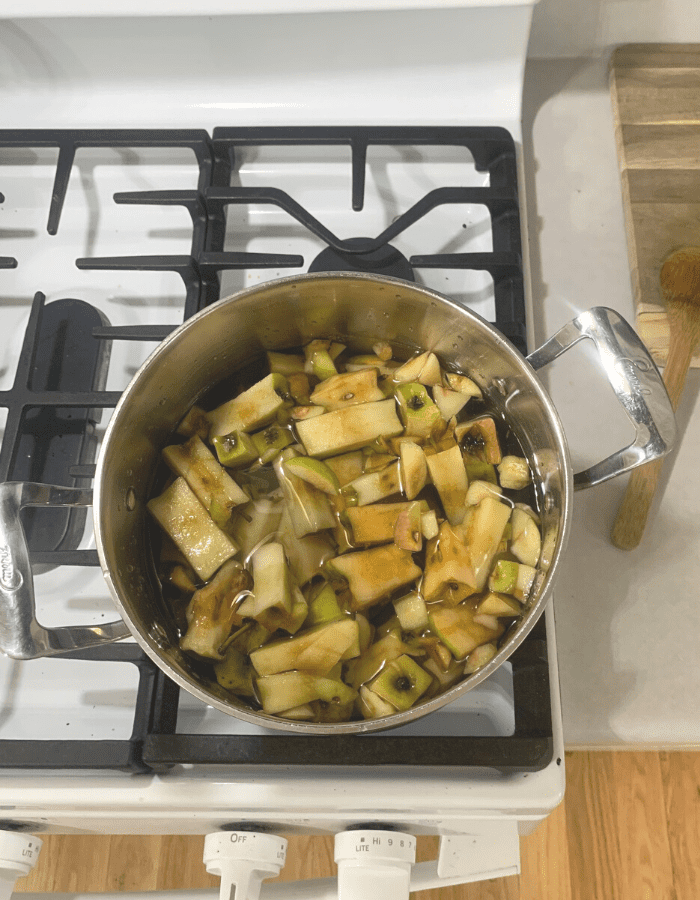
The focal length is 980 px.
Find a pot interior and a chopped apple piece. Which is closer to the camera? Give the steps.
Pot interior: pixel (291, 329), depth ≈ 56.8 cm
Chopped apple piece: pixel (309, 649), depth ≈ 51.0 cm
Compare the depths: 51.0 < 56.8
Closer: chopped apple piece
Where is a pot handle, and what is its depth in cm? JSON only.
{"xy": [625, 386], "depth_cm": 49.3}
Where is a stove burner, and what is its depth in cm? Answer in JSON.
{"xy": [364, 260], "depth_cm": 60.4}
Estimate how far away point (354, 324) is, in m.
0.571
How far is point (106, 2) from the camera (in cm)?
58.8
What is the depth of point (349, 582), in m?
0.533
